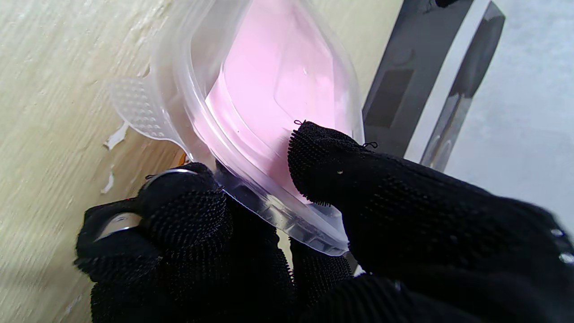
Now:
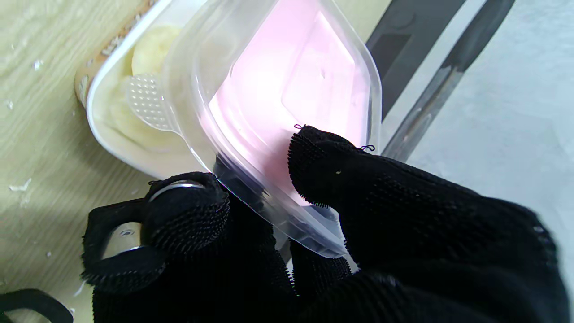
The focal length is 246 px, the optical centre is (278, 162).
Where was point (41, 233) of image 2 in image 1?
hidden
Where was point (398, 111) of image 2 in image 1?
[418, 140]
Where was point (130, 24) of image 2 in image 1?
hidden
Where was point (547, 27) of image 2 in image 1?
[539, 47]
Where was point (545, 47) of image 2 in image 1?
[542, 66]
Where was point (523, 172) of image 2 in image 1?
[551, 183]
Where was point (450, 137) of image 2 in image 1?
[473, 159]
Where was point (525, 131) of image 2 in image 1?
[543, 145]
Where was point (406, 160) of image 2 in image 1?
hidden
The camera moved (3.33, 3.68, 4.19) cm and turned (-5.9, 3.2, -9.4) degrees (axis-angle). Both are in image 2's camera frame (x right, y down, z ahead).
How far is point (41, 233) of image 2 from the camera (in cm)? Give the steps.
In image 1: hidden, so can't triangulate
Depth ≈ 18.3 cm
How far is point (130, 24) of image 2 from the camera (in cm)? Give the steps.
In image 1: hidden, so can't triangulate
Depth ≈ 16.5 cm
